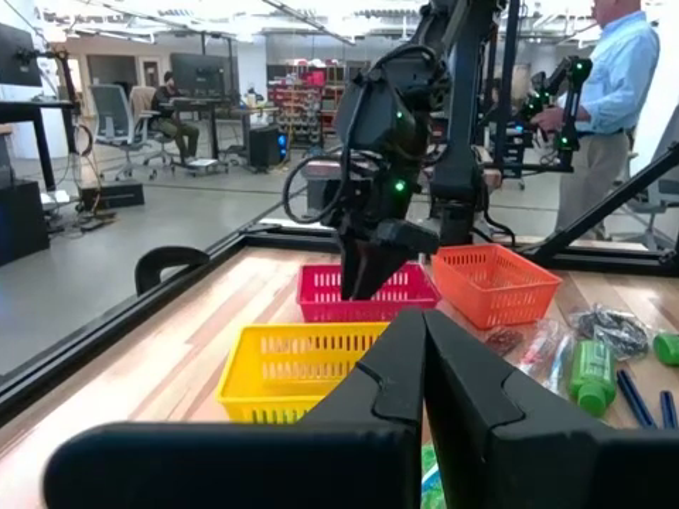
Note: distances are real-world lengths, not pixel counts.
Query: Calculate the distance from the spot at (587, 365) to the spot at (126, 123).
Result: approx. 495.7 cm
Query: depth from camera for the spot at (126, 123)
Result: approx. 460.2 cm
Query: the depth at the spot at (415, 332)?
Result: approx. 8.8 cm
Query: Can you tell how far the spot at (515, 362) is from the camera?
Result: approx. 47.2 cm
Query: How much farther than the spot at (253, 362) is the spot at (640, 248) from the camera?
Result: approx. 35.1 cm
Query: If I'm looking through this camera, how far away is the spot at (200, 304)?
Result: approx. 62.7 cm
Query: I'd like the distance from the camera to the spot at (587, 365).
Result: approx. 42.5 cm
